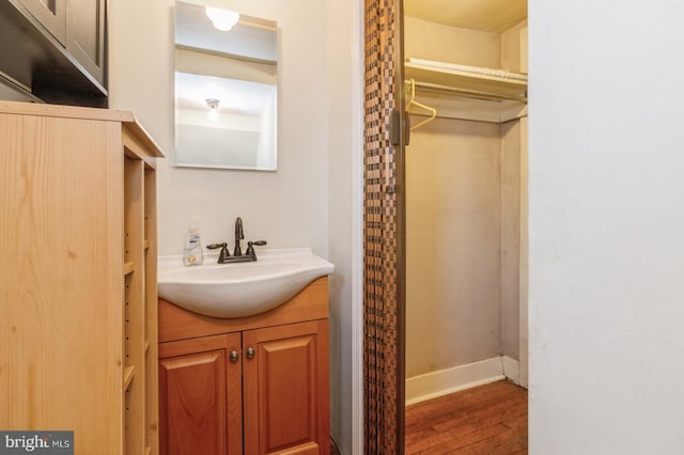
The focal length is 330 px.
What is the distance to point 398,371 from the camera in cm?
117

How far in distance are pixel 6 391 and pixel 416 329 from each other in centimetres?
177

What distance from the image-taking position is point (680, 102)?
384mm

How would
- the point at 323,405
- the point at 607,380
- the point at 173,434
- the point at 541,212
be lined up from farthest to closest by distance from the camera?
the point at 323,405 > the point at 173,434 > the point at 541,212 > the point at 607,380

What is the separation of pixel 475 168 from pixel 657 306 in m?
1.80

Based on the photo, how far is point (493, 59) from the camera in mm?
2146

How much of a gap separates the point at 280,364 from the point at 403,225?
691 millimetres

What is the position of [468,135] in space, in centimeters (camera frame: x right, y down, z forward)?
(79, -58, 207)

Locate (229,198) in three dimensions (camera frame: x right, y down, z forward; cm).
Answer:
(-53, -14, 156)

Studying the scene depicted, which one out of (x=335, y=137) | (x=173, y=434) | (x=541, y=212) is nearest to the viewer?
(x=541, y=212)

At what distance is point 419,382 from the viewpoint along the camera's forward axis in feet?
6.41

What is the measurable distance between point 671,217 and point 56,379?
0.96 metres

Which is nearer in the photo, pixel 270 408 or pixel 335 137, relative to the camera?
pixel 270 408

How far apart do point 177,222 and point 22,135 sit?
94 cm

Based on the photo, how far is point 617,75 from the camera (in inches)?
17.6

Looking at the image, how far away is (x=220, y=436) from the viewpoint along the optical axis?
1152 millimetres

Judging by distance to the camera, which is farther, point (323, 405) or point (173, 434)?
point (323, 405)

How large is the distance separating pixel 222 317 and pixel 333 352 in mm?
667

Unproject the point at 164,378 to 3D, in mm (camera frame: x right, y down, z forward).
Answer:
(-589, 501, 1094)

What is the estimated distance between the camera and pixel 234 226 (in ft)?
5.13

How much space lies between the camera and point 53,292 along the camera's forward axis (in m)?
0.59

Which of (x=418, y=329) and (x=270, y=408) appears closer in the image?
(x=270, y=408)

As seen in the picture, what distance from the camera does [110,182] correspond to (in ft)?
2.01
